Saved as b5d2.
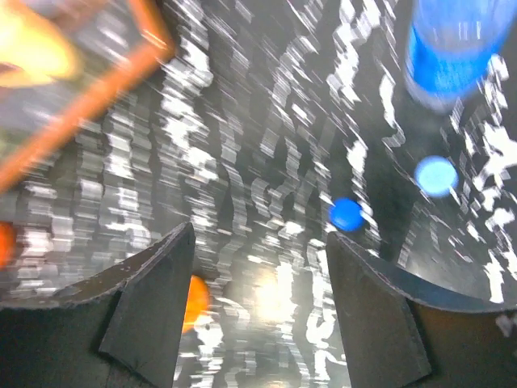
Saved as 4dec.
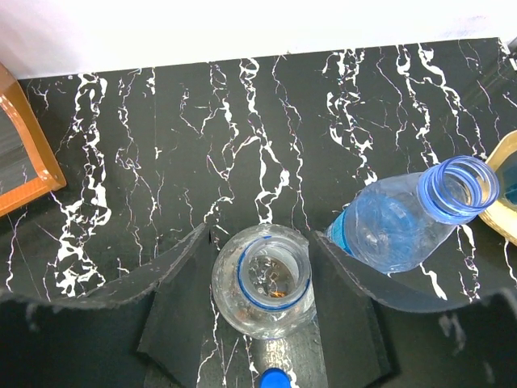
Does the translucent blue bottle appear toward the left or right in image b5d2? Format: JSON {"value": "right"}
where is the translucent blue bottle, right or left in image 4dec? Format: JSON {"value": "right"}
